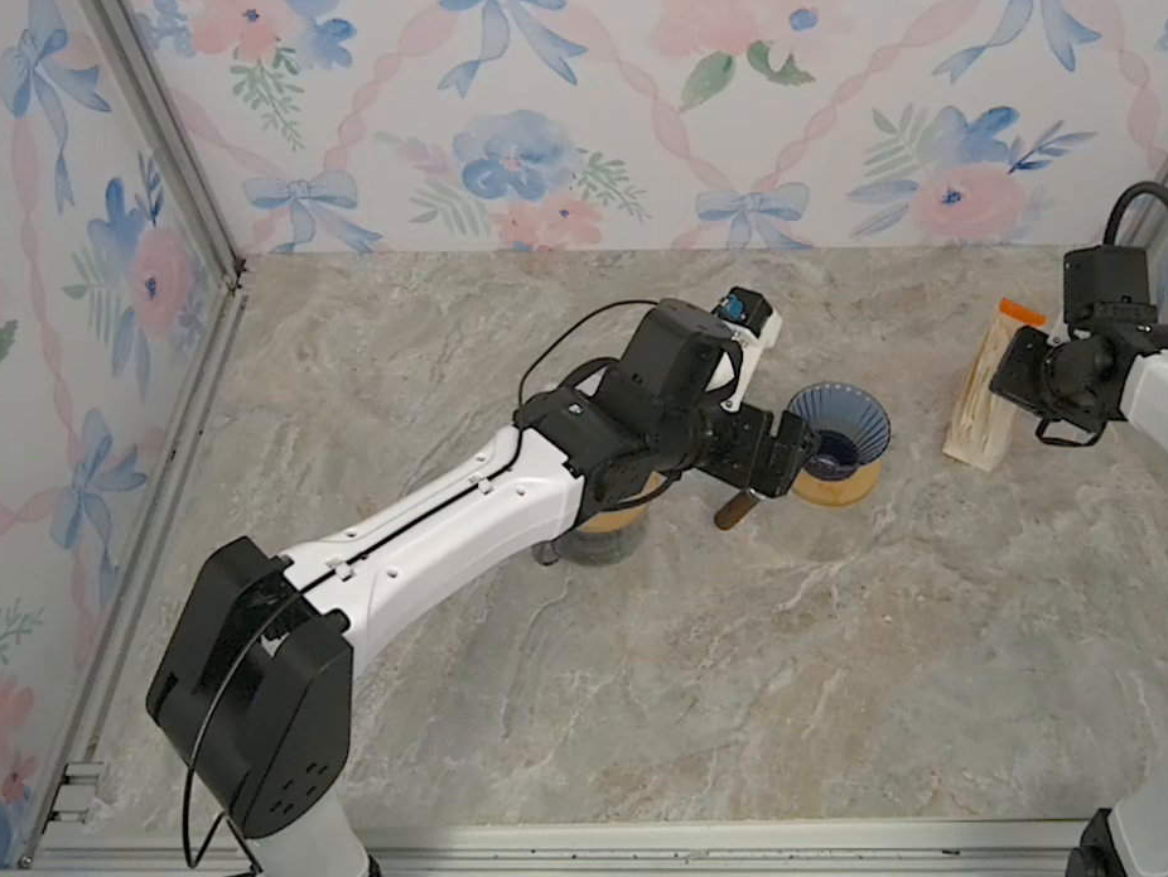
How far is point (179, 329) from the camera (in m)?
1.163
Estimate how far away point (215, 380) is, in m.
1.132
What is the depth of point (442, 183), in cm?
117.4
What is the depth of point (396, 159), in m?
1.140
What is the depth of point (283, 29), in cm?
101.2
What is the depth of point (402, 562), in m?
0.495
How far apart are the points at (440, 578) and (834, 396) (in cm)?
50.0
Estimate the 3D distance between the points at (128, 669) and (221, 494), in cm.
19.3
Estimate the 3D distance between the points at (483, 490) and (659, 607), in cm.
44.2
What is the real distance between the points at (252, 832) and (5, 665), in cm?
51.0
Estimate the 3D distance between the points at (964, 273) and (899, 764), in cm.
64.3
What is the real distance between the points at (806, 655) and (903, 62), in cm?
64.8
